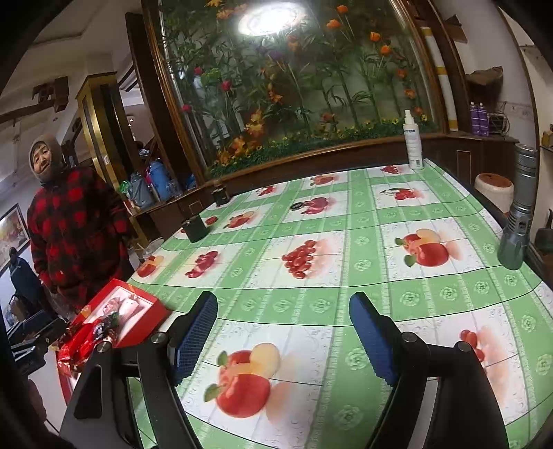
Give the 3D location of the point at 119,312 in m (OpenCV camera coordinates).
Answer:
(-0.301, 0.138, 0.292)

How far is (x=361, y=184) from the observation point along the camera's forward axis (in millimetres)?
514

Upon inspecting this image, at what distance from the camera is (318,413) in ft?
0.424

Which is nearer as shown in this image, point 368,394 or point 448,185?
point 368,394

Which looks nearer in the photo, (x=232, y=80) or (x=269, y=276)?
(x=269, y=276)

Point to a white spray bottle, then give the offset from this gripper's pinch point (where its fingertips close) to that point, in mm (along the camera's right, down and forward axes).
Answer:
(413, 142), offset (359, -299, 330)

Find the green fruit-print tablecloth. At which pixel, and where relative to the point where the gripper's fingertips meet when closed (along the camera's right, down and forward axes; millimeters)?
[346, 276], offset (82, 14, 135)

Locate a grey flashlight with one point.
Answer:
(518, 214)

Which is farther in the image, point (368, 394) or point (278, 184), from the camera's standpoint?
point (278, 184)

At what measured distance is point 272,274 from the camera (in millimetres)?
315

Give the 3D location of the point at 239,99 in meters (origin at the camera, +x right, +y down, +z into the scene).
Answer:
(-0.288, -0.939, 1.207)

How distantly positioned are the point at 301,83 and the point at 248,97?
0.362 meters

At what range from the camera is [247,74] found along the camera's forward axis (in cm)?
108.8

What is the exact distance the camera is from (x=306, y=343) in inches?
7.77

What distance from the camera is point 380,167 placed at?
23.23 inches

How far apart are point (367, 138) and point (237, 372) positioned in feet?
4.414

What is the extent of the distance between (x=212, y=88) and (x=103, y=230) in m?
1.190

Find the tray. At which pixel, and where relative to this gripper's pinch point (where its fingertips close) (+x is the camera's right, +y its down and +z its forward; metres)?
[145,321], offset (-0.206, 0.090, 0.124)

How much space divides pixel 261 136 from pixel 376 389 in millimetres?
1447

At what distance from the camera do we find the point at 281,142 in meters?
1.337

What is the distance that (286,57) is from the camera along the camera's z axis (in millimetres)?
983
